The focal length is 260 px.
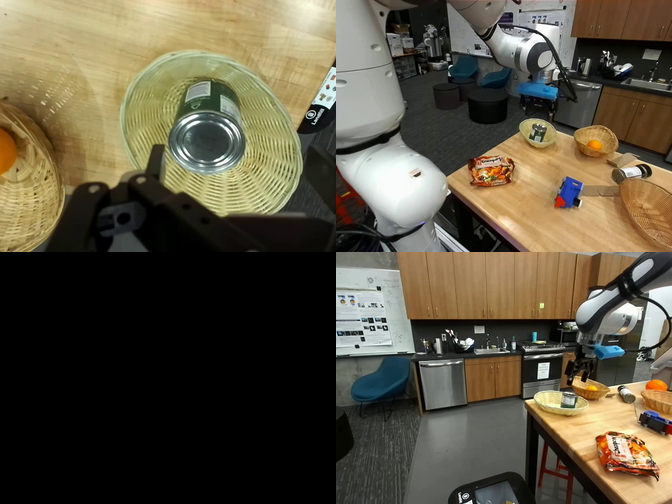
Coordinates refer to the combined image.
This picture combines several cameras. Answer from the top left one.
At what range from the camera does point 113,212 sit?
0.110m

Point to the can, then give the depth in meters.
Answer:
[207,139], 0.215 meters

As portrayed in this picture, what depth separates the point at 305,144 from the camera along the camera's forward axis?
1510mm

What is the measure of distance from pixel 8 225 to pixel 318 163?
375 millimetres

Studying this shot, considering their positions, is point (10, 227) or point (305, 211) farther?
point (305, 211)

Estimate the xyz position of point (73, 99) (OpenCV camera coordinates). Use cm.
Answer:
(-10.7, -3.0, 30.5)

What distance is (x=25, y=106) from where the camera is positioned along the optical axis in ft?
1.015

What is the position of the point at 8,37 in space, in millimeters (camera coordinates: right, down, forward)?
(-160, -89, 273)

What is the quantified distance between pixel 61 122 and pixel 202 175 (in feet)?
0.619

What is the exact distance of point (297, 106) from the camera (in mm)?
297

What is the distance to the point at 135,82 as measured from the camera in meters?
0.235

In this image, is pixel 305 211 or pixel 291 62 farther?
pixel 305 211

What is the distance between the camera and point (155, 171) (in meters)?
0.126

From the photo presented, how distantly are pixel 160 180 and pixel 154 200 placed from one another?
0.028m

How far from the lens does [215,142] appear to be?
8.47 inches

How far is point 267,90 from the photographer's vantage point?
23.2 cm

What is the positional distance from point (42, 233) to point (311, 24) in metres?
0.386

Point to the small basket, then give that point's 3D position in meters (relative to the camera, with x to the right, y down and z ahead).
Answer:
[272, 174], at (0.130, 0.061, 0.310)

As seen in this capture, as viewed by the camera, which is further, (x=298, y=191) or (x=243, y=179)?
(x=298, y=191)
